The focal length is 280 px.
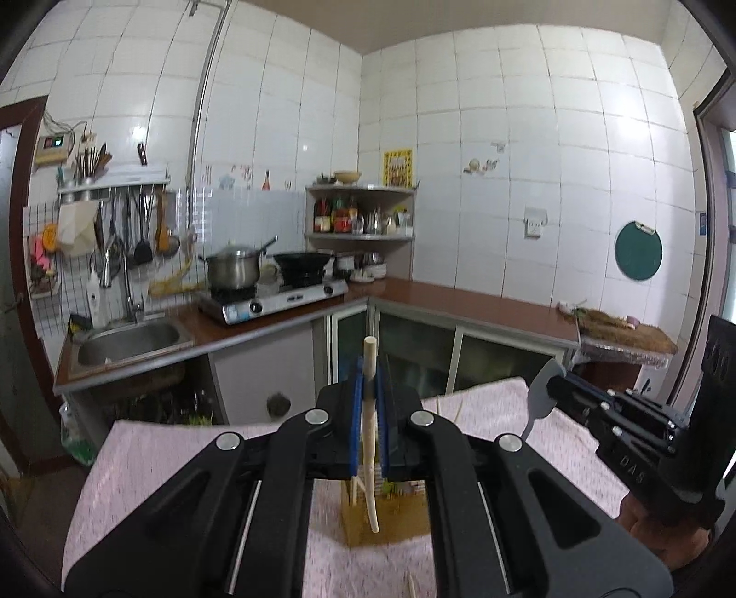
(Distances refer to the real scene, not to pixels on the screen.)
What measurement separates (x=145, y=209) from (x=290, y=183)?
0.94 m

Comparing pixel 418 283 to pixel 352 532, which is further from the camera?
pixel 418 283

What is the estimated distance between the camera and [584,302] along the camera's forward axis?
131.4 centimetres

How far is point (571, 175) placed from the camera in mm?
1227

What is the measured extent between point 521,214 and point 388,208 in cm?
91.5

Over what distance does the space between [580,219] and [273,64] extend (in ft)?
6.90

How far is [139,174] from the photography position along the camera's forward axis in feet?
2.89

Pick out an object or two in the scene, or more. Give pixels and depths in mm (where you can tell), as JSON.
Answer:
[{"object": "yellow perforated utensil basket", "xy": [391, 520], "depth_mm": 261}, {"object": "pink floral cloth", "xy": [147, 460]}, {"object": "pale wooden chopstick", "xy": [369, 442]}, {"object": "spoon", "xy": [541, 396], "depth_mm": 172}]

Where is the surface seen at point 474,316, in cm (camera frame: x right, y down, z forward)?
(49.3, 10.2, 125.2)

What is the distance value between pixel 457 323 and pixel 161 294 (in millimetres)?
1418

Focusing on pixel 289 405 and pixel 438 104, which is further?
pixel 438 104

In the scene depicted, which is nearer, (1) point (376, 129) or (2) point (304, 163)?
(2) point (304, 163)

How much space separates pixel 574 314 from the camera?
4.057 ft

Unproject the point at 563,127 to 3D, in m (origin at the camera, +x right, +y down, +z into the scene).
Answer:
(1.163, -0.995, 1.166)

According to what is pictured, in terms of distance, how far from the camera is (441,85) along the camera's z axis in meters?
1.56

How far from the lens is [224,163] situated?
128.5cm

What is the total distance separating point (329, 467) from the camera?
0.216ft

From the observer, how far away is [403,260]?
2.04m
